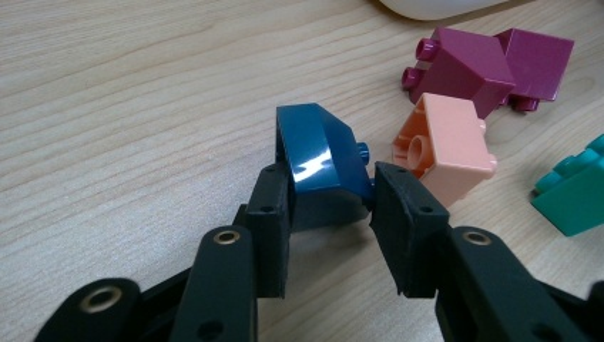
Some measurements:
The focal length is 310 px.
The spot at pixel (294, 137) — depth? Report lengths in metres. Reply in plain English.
The spot at pixel (294, 137) has a depth from the camera of 0.088 m.
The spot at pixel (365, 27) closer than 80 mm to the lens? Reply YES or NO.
NO
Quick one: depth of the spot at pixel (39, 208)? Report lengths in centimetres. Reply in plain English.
The distance from the camera to the spot at pixel (39, 208) is 10.3 cm.
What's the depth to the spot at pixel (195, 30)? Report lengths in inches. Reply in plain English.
Looking through the camera, the spot at pixel (195, 30) is about 6.3 in away.
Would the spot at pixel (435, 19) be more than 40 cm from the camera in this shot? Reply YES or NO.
NO
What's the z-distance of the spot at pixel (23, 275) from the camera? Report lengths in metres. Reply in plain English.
The estimated depth of the spot at pixel (23, 275) from the camera is 0.092 m.
